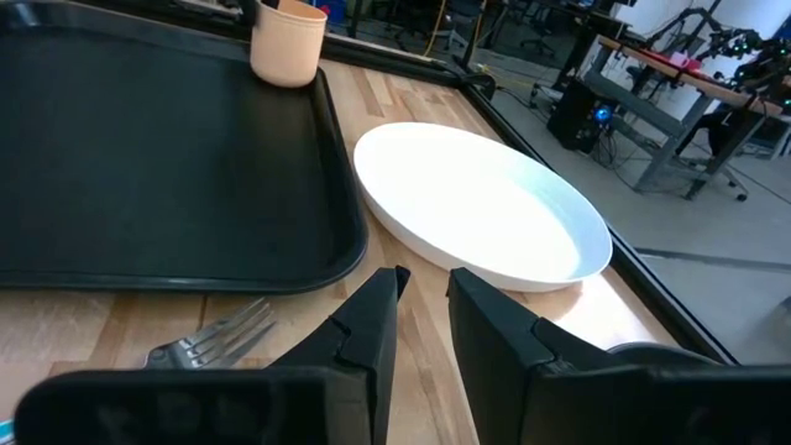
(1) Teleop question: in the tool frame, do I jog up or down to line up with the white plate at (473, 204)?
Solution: down
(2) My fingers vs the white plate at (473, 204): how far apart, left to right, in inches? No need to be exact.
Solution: right by 3
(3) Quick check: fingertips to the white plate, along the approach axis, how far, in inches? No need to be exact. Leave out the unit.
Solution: 12
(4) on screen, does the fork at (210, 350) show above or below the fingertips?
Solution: below
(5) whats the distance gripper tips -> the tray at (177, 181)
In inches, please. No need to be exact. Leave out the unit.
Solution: 11
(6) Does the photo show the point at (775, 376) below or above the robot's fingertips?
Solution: below
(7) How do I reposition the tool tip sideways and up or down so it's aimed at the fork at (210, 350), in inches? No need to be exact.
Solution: left by 4 / down by 3
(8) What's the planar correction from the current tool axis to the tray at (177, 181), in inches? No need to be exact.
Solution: left by 7 / down by 1
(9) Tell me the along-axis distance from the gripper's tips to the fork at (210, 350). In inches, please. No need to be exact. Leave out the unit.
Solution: 3
